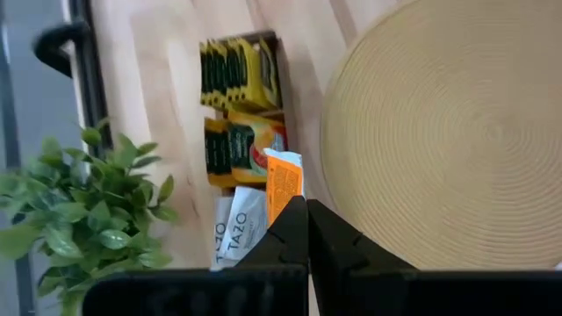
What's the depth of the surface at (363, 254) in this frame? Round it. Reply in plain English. Somewhere near 6 centimetres.
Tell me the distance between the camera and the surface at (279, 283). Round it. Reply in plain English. Maybe 4 centimetres.
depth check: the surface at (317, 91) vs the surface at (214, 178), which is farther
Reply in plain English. The surface at (317, 91), it's more distant.
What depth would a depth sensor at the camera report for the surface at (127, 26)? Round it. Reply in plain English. It's roughly 39 centimetres from the lens.
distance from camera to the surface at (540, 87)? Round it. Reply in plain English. Close to 30 centimetres.
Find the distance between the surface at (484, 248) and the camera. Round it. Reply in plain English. Approximately 28 centimetres.
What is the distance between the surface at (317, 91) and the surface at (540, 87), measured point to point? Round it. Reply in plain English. My estimate is 24 centimetres.
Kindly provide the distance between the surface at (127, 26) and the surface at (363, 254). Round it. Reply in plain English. About 45 centimetres, straight-line.
